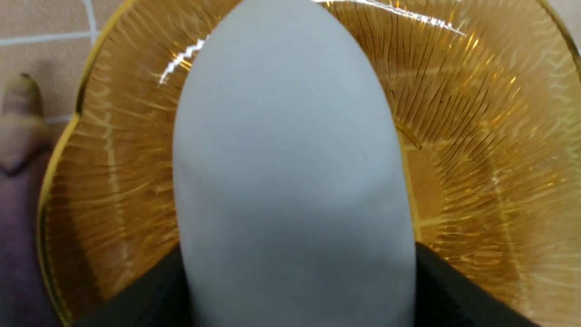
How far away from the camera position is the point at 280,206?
8.1 centimetres

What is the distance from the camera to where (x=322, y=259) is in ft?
0.27

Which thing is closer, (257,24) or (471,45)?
(257,24)

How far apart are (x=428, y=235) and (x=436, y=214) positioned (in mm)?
12

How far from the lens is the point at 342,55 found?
0.303 ft

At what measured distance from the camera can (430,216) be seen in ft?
0.69

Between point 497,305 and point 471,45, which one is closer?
point 497,305

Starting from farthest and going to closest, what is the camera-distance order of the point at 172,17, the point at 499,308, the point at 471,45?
1. the point at 471,45
2. the point at 172,17
3. the point at 499,308

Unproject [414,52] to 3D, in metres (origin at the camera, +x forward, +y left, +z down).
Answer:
(0.204, -0.061, -0.058)

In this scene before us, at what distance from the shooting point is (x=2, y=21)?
19.8 centimetres

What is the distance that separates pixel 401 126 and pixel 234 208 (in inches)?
6.02

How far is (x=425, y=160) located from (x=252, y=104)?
5.99 inches

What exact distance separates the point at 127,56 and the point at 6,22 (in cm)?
8.1

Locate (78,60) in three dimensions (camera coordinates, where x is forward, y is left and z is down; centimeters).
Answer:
(20.2, 10.4, -5.3)

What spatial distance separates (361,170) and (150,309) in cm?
5.0

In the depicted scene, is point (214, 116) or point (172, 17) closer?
point (214, 116)

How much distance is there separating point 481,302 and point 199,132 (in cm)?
6.7

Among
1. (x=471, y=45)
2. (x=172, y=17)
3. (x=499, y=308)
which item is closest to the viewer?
(x=499, y=308)

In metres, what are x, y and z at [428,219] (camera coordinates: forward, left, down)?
(0.211, -0.070, 0.026)

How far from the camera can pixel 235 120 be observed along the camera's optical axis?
0.08m

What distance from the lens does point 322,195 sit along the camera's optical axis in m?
0.08

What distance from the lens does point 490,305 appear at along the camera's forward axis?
0.267 ft

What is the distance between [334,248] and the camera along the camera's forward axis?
0.08 metres
